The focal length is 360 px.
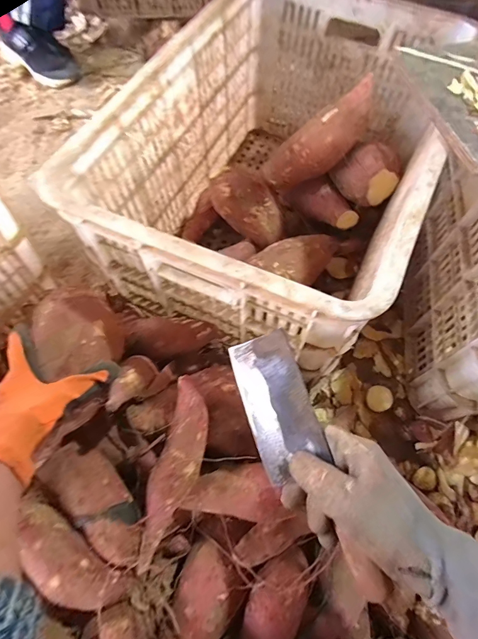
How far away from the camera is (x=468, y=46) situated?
444 mm

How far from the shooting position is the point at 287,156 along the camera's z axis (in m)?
0.559

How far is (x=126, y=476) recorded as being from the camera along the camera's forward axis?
0.390m

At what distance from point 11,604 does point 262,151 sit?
0.771 metres

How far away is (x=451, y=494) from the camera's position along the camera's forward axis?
1.581 ft

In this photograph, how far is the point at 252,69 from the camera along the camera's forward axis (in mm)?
660

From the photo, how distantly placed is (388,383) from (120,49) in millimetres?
1003

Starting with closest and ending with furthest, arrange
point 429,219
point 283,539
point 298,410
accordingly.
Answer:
point 298,410 < point 283,539 < point 429,219

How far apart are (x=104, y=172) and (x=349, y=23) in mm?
455

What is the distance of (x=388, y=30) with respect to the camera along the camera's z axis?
539mm

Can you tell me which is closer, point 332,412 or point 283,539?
point 283,539

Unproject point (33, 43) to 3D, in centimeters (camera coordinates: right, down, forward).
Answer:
(-45.5, -61.0, 78.8)

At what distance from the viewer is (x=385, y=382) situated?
22.02 inches

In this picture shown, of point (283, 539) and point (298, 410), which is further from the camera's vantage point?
point (283, 539)

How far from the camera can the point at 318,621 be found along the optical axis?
352 millimetres

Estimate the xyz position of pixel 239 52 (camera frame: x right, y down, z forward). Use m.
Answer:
(0.001, -0.448, 0.599)

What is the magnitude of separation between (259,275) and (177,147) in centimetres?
34.0

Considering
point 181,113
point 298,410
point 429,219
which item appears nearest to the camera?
point 298,410

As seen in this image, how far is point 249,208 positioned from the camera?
22.67 inches

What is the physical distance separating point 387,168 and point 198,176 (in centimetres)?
31.6

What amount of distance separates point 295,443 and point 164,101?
0.448 m

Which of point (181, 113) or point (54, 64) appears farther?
point (54, 64)

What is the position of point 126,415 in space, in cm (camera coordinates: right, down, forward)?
(-12.4, 10.6, 40.2)
